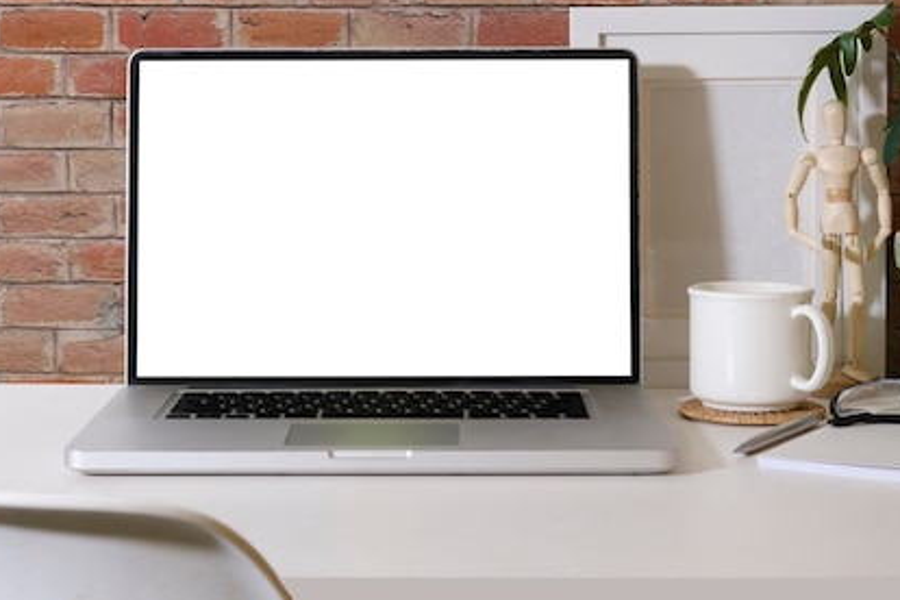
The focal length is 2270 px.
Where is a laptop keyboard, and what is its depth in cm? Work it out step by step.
Position in the image: (381, 403)
Edges: (168, 411), (581, 403)
Span in the image = √((581 − 168)² + (411 − 403)²) = 413 px
Real span ≈ 27.8 cm
Distance = focal length × real span / span in the image = 2270 × 27.8 / 413 = 152.8 cm
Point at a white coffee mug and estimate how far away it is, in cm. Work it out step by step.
Position in the image: (755, 344)
Edges: (690, 335), (833, 357)
Span in the image = √((833 − 690)² + (357 − 335)²) = 145 px
Real span ≈ 9.8 cm
Distance = focal length × real span / span in the image = 2270 × 9.8 / 145 = 153.4 cm
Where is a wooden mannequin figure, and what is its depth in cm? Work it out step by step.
Position in the image: (842, 227)
Edges: (831, 101), (855, 381)
Span in the image = √((855 − 831)² + (381 − 101)²) = 281 px
Real span ≈ 20.2 cm
Distance = focal length × real span / span in the image = 2270 × 20.2 / 281 = 163.2 cm
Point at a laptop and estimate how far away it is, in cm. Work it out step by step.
Position in the image: (379, 266)
Edges: (127, 275), (635, 253)
Span in the image = √((635 − 127)² + (275 − 253)²) = 508 px
Real span ≈ 35.7 cm
Distance = focal length × real span / span in the image = 2270 × 35.7 / 508 = 159.5 cm
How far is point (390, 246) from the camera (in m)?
1.60
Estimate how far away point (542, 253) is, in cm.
159.1
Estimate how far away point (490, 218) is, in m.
1.60
